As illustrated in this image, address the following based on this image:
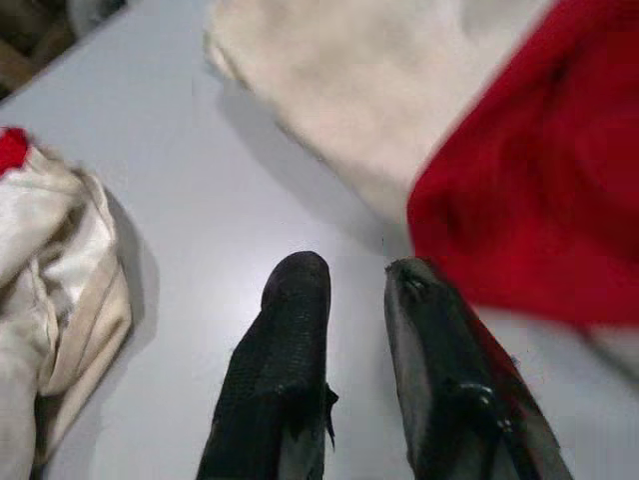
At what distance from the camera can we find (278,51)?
256 mm

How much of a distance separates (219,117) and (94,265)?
0.135 metres

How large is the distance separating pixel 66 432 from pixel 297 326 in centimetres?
23.4

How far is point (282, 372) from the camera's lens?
6.2 centimetres

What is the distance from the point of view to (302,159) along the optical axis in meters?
0.245

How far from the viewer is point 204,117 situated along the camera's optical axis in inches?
12.22

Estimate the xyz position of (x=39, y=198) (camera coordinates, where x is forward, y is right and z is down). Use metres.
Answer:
(0.306, -0.212, -0.037)

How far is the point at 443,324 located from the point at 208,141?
0.265 meters

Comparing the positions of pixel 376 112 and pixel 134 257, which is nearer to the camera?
pixel 376 112

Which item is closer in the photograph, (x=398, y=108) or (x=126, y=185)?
(x=398, y=108)

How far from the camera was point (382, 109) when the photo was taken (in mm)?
205

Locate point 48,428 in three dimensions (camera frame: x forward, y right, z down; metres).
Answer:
(0.234, -0.156, 0.103)

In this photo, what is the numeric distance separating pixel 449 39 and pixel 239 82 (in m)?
0.159

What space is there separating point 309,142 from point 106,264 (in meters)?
0.153

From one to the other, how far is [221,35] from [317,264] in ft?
0.834

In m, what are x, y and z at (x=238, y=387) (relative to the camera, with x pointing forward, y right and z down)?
(0.061, -0.012, 0.021)

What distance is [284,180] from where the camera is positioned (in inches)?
9.62

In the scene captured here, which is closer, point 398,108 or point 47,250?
point 398,108

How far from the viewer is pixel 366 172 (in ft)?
0.607

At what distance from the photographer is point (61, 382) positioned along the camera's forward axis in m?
0.237

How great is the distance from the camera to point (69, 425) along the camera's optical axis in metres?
0.231
